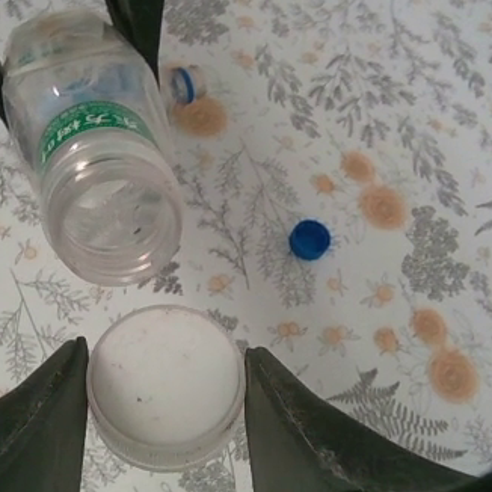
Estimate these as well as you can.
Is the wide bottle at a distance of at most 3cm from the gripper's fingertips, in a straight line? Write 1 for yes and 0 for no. 0
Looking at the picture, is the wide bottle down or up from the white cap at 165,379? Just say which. Up
